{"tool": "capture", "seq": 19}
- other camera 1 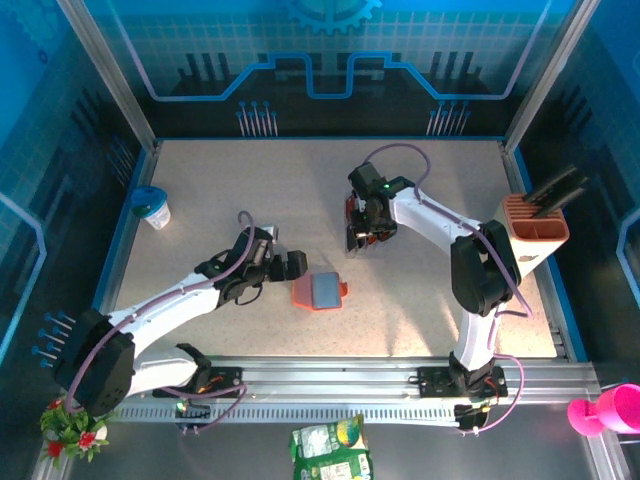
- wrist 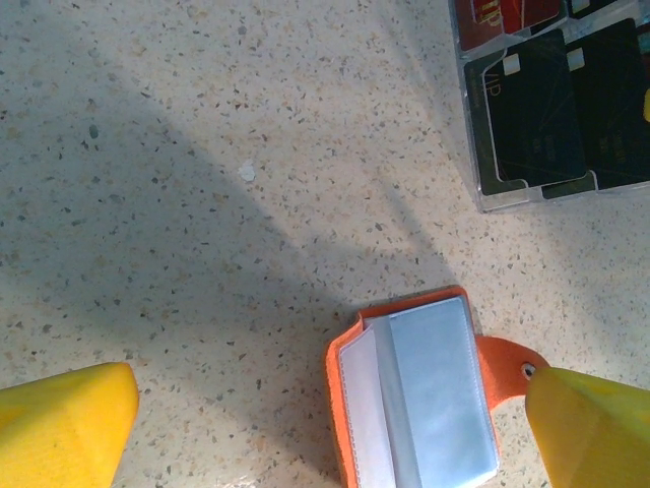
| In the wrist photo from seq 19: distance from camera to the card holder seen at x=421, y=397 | 19cm. |
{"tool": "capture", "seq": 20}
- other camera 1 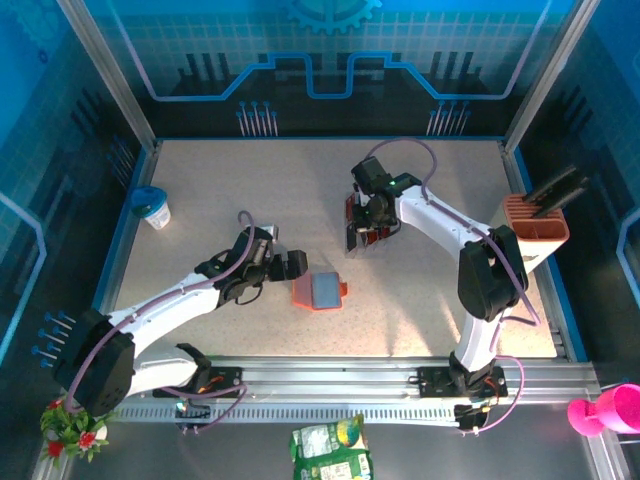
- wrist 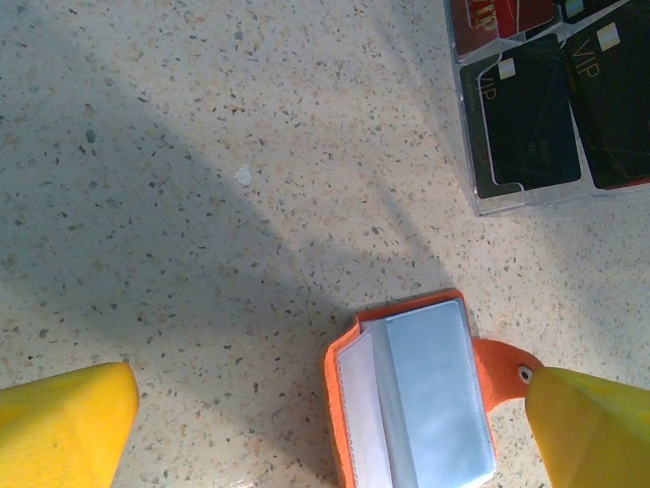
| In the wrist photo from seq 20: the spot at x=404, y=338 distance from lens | 20cm. |
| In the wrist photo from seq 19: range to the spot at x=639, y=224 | 31cm. |
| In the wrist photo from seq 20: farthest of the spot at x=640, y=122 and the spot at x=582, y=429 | The spot at x=640, y=122. |
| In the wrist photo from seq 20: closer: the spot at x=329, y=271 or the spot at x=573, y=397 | The spot at x=573, y=397. |
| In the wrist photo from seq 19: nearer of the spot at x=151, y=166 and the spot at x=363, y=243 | The spot at x=151, y=166. |
